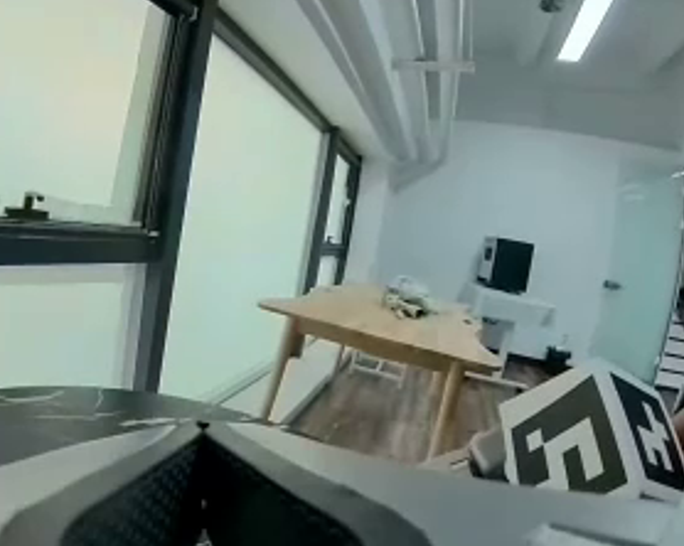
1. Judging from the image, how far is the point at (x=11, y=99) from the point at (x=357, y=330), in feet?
3.8 ft
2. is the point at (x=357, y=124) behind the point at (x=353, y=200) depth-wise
nope
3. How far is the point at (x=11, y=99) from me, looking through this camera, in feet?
1.8 ft
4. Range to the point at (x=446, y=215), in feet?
13.2 ft
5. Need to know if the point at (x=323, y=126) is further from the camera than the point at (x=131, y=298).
yep
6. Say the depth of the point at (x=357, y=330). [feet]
4.0 ft
